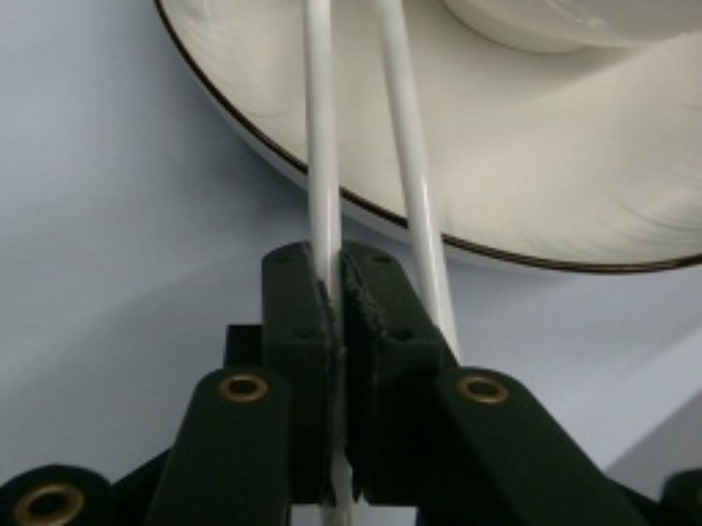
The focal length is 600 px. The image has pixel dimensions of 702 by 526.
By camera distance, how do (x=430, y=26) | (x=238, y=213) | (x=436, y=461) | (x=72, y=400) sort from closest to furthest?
(x=436, y=461)
(x=72, y=400)
(x=238, y=213)
(x=430, y=26)

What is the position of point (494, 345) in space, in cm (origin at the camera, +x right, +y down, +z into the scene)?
(3.3, 2.0, 14.9)

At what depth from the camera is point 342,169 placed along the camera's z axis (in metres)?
0.149

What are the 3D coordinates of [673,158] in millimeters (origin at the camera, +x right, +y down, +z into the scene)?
(84, -28, 169)

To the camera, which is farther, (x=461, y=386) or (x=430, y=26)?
(x=430, y=26)

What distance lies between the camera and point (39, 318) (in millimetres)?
125

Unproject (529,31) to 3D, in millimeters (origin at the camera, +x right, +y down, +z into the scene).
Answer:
(43, -56, 150)

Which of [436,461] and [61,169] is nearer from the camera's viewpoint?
[436,461]

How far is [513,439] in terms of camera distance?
6.6 centimetres

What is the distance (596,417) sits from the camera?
5.70 inches

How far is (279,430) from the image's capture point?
0.064m

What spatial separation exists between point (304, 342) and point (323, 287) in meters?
0.021

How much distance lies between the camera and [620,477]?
5.47 inches

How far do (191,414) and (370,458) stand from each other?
0.027 meters

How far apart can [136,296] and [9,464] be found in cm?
4.3

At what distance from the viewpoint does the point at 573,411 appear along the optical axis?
0.145 m

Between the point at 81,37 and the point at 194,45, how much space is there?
4.5cm

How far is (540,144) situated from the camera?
6.54 inches

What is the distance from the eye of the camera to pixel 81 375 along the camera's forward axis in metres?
0.123

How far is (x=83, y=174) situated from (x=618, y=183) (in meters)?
0.136

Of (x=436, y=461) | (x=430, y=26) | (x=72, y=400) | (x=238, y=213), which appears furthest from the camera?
(x=430, y=26)

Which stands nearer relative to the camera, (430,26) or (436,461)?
(436,461)

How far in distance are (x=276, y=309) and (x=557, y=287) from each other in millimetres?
99
